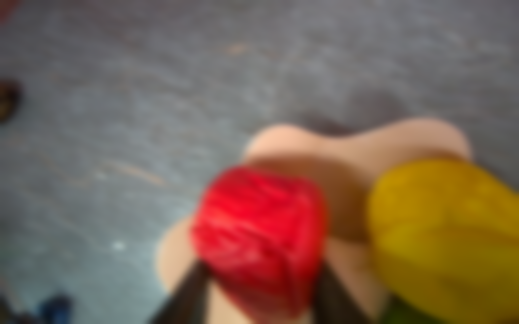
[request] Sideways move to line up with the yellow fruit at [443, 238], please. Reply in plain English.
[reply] It comes to 3 in to the right.
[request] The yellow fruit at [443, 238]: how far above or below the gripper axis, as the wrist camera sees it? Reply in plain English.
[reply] 1 in up.
